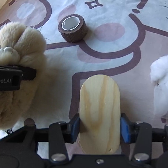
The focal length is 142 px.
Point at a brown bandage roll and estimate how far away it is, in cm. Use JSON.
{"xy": [73, 29], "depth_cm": 18.7}
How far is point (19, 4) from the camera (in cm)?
21.8
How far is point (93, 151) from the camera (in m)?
0.121
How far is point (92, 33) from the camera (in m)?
0.209
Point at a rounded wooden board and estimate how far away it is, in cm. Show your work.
Position in the image: (99, 111)
Endpoints: (79, 114), (120, 114)
Apparent size = 120 - 79 = 41 px
Physical size ≈ 3.7 cm
Depth = focal length * physical size / apparent size = 142 * 3.7 / 41 = 12.8 cm
